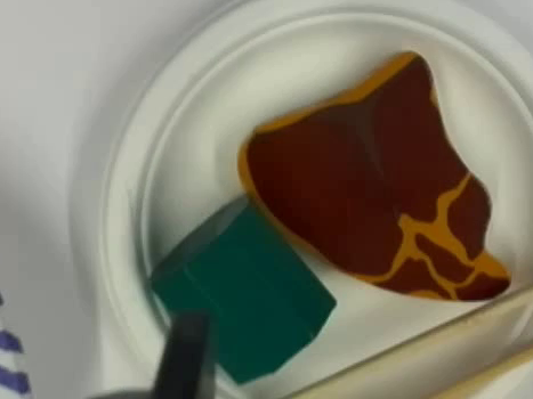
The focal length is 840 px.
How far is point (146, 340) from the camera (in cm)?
25.8
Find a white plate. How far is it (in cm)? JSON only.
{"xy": [301, 40], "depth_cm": 26.1}
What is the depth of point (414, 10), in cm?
25.8
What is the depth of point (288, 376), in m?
0.282
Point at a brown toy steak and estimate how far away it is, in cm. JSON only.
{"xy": [352, 171], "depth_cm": 25.5}
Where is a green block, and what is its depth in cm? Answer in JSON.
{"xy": [235, 276], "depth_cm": 24.6}
